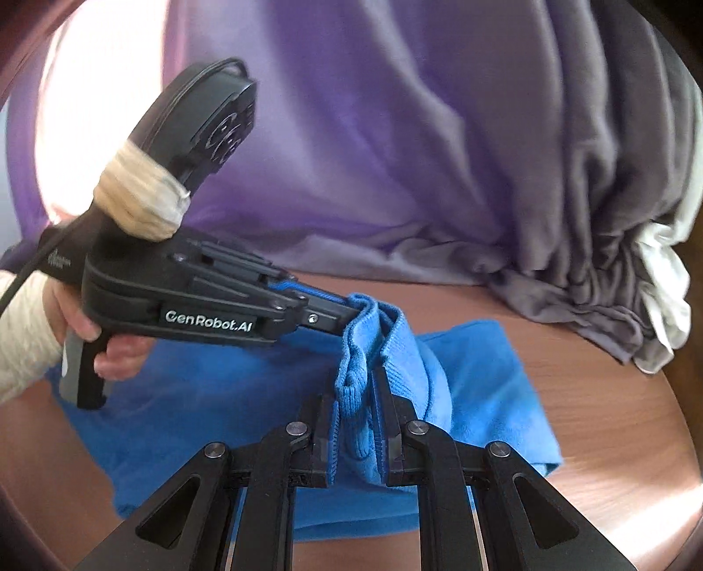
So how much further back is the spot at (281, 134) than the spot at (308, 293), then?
9 cm

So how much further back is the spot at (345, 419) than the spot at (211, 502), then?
6 cm

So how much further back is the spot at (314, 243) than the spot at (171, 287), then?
27 cm

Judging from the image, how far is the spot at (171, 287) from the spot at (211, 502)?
6 cm

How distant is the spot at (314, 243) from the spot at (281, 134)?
15 cm

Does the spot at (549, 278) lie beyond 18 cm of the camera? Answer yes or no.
yes

